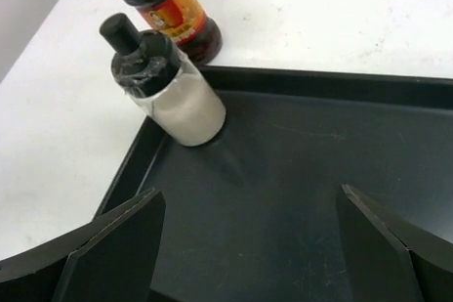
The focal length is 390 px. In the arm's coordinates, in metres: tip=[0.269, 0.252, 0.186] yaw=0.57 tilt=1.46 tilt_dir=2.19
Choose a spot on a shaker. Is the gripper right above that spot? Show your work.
Shaker: pixel (181, 99)
Spot straight below the gripper: (342, 289)
Gap right in the image: about -0.108 m
Gap up in the image: about 0.155 m
Image right, in the arm's axes = (cos(yaw), sin(yaw)) = (cos(0.57), sin(0.57)) = (0.842, 0.540)
Image up, in the arm's axes = (-sin(yaw), cos(yaw)) = (-0.540, 0.842)
Move = gap right * image right + gap up * image up = -0.108 * (0.842, 0.540) + 0.155 * (-0.540, 0.842) = (-0.175, 0.072) m
Target = tip + move = (0.269, 0.252) + (-0.175, 0.072) = (0.094, 0.324) m
Distance to move = sqrt((-0.175)^2 + 0.072^2) = 0.189 m
Lined up (within 0.02 m)? 0.189 >= 0.02, so no
